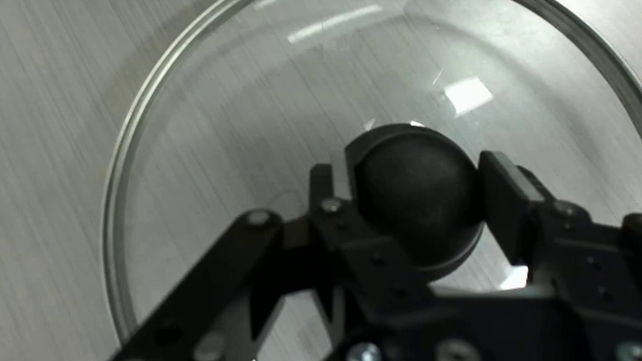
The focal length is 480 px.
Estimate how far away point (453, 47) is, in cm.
25.4
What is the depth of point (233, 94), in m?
0.249
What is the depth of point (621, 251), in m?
0.117
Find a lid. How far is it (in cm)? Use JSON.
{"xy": [371, 37], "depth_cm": 25.6}
